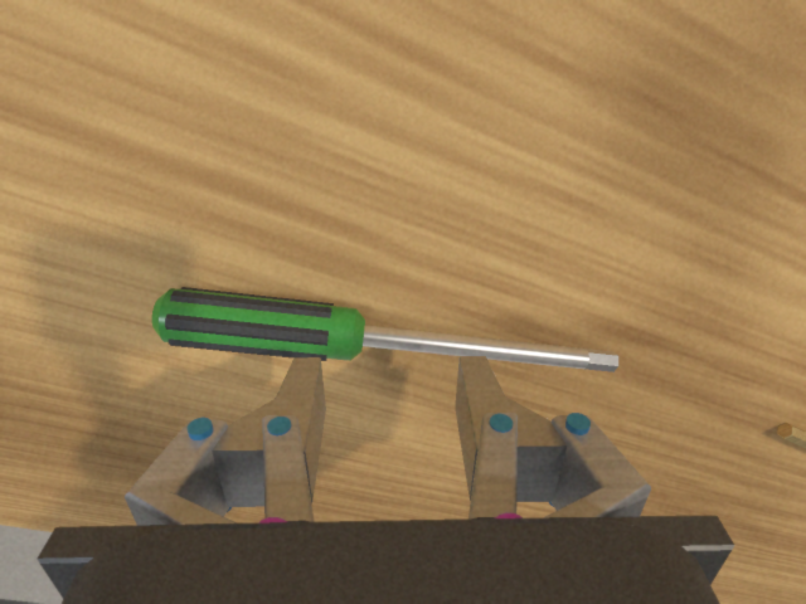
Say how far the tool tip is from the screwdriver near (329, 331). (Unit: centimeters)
2.9

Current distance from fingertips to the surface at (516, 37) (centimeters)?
8.0

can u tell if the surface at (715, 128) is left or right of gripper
right

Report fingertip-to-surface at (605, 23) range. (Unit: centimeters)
8.8

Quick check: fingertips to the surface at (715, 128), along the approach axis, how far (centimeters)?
1.9

